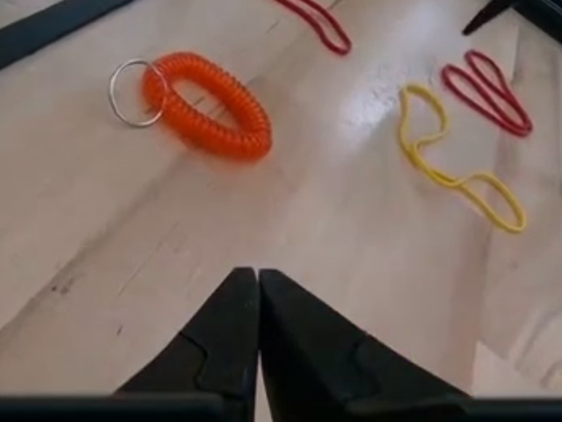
the orange coil @ (242, 143) length estimate: 0.06 metres
camera depth of the orange coil @ (242, 143): 0.21 metres
